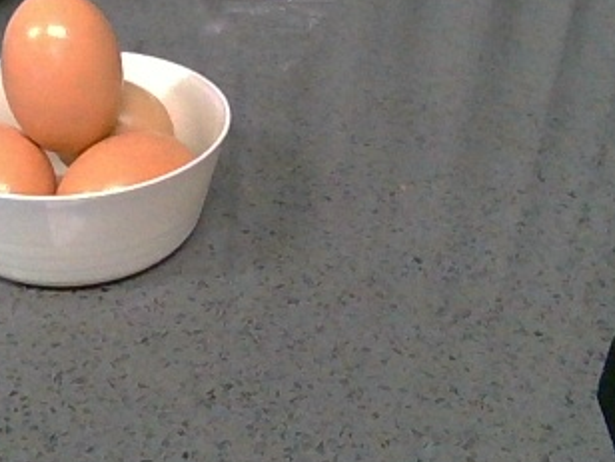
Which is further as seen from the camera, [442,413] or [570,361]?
[570,361]

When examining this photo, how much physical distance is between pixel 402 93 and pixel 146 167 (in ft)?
0.679

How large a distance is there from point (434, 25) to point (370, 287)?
29.4 cm

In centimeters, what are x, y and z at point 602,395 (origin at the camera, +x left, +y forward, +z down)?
(-3.7, 10.9, 2.1)

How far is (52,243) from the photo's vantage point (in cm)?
24.9

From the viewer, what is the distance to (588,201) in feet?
1.169

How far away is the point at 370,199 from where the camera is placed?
1.123ft

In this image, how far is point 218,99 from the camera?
0.986ft

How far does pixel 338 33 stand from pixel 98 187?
28.7cm

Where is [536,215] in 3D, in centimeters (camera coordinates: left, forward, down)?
(-9.3, 34.3, -0.7)

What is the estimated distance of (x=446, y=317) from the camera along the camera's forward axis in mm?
283

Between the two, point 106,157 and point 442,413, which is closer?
point 442,413

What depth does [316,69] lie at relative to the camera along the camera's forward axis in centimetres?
45.4

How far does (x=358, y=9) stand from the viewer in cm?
55.0

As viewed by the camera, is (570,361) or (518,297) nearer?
(570,361)

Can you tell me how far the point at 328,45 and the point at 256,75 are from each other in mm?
67

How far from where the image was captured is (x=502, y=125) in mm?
412

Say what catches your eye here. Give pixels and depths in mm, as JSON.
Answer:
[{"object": "egg", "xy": [60, 71], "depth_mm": 259}, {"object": "bench", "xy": [458, 291], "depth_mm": 295}, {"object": "bowl", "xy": [60, 235], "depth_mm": 246}]
